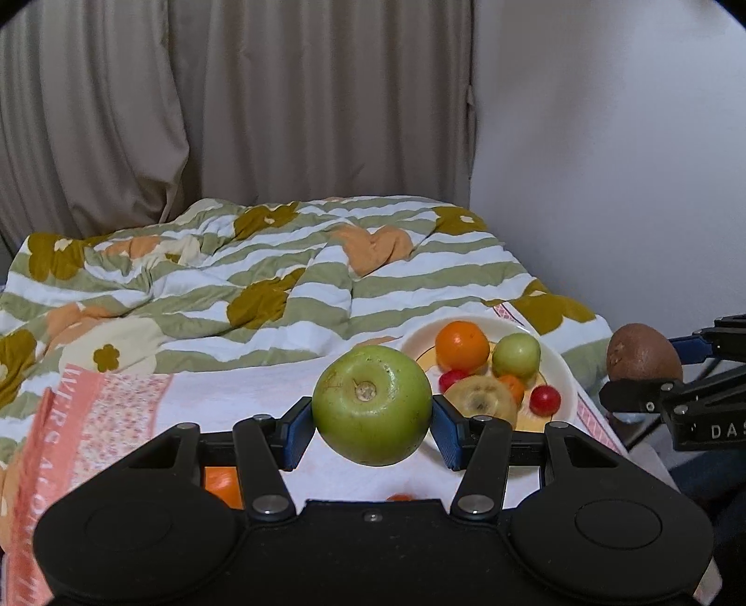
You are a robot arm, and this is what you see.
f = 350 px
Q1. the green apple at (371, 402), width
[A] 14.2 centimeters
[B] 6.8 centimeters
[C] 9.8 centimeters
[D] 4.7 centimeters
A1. D

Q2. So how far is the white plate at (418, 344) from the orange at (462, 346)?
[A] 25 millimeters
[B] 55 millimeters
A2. B

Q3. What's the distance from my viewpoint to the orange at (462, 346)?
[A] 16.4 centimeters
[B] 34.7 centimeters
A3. B

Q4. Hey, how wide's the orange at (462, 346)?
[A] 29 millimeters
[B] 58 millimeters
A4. B

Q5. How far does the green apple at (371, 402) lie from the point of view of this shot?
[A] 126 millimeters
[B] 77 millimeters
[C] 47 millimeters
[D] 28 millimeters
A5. A

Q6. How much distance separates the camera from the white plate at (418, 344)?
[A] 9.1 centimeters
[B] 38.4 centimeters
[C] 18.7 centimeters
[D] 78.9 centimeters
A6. B

